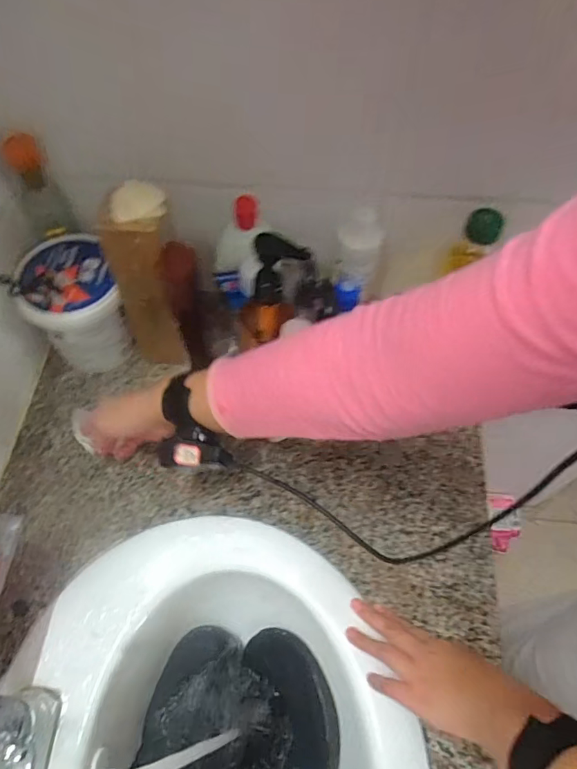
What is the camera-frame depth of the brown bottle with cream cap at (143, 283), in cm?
58.8
